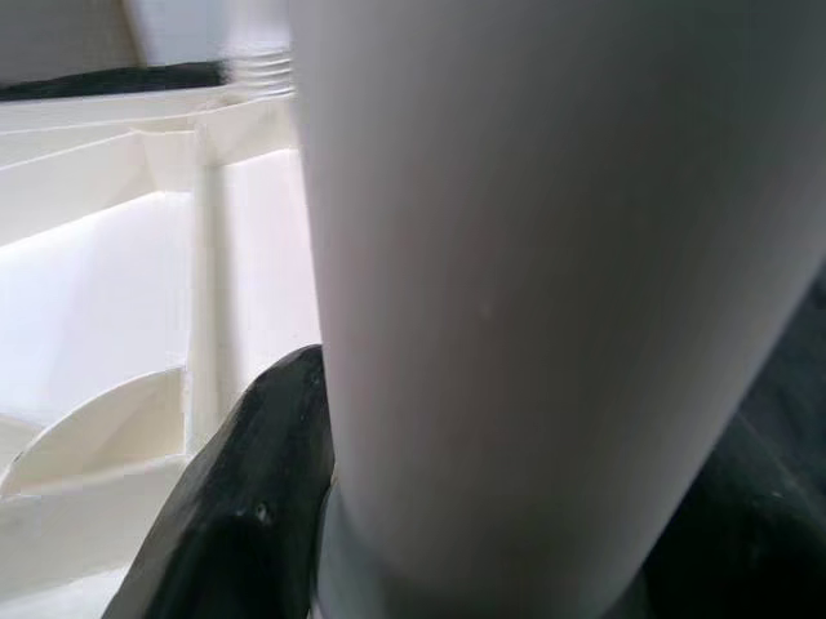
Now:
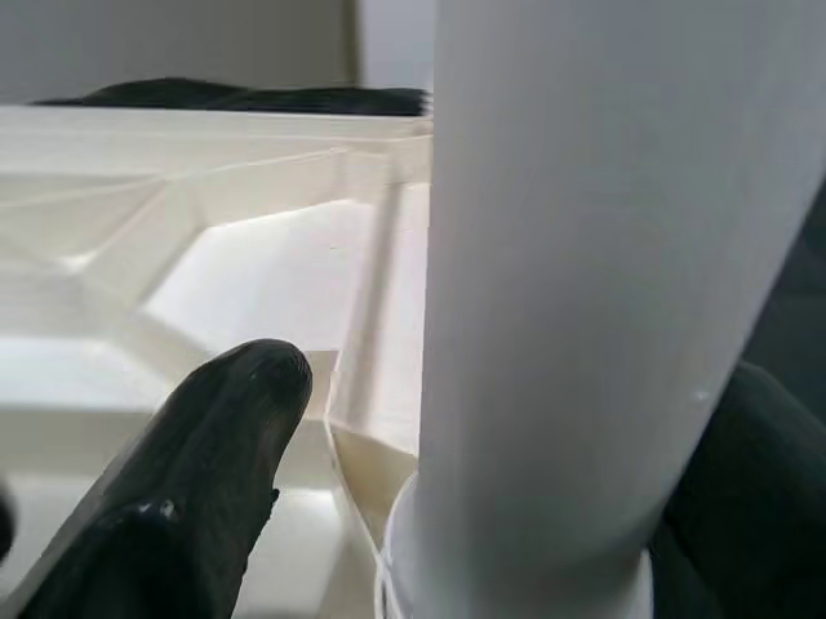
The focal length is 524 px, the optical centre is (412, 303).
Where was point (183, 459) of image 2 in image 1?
on the gripper
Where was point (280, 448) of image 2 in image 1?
on the gripper
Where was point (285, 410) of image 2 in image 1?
on the gripper
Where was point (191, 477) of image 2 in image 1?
on the gripper
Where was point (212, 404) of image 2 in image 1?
on the gripper
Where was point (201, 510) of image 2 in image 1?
on the gripper
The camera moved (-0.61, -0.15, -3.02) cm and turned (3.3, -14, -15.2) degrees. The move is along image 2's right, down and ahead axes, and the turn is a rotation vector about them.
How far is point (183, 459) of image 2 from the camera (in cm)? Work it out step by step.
In image 1: it moves with the camera, so can't triangulate
Depth ≈ 6.1 cm
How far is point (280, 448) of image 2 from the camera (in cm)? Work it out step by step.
In image 1: it moves with the camera, so can't triangulate
Depth ≈ 8.0 cm
